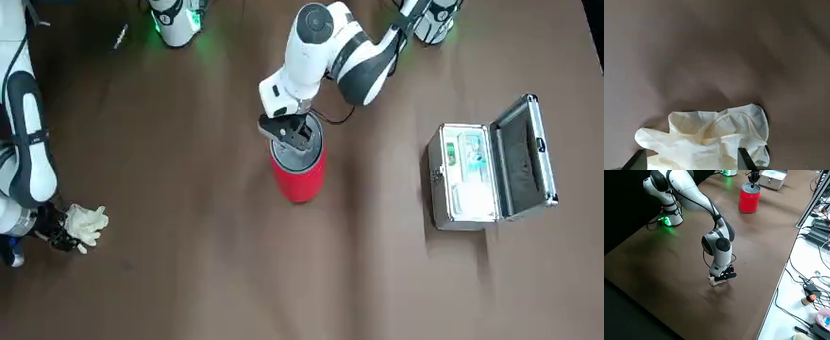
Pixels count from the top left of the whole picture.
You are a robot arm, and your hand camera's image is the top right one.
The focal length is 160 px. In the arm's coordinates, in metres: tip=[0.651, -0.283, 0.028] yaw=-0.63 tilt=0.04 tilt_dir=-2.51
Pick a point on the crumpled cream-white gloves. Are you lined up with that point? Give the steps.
Crumpled cream-white gloves: at (705, 151)
Spot straight below the gripper: (693, 149)
Gap right in the image ~ 0.011 m
Gap up in the image ~ 0.000 m
Image right, in the arm's axes = (cos(yaw), sin(yaw)) = (cos(-0.63), sin(-0.63)) = (0.808, -0.589)
Image up, in the arm's axes = (-sin(yaw), cos(yaw)) = (0.589, 0.808)
Move = gap right * image right + gap up * image up = 0.011 * (0.808, -0.589) + 0.000 * (0.589, 0.808) = (0.009, -0.006) m
New position = tip + move = (0.651, -0.283) + (0.009, -0.006) = (0.660, -0.289) m
Length of the move = sqrt(0.009**2 + (-0.006)**2) = 0.011 m
Lined up (within 0.02 m)? 0.011 < 0.02, so yes
